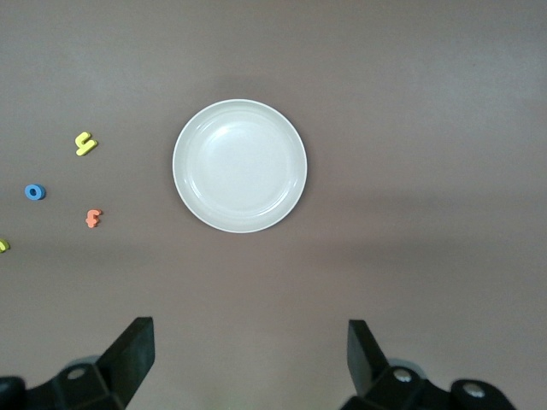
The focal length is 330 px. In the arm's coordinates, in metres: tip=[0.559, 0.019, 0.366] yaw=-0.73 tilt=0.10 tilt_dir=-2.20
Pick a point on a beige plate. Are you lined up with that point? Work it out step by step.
Beige plate: at (238, 166)
Where the gripper would land: (264, 195)
Error right in the picture ≈ -0.038 m
Error up in the picture ≈ 0.047 m
Picture right, in the arm's axes = (cos(yaw), sin(yaw)) = (cos(-0.73), sin(-0.73)) = (0.745, -0.667)
Picture up, in the arm's axes = (-sin(yaw), cos(yaw)) = (0.667, 0.745)
Move = error right × picture right + error up × picture up = -0.038 × (0.745, -0.667) + 0.047 × (0.667, 0.745) = (0.003, 0.060) m
Target = tip + move = (0.559, 0.019) + (0.003, 0.060) = (0.562, 0.079) m
Length of the move = √(0.003² + 0.060²) = 0.060 m
Lined up (within 0.02 m)? 0.060 ≥ 0.02, so no
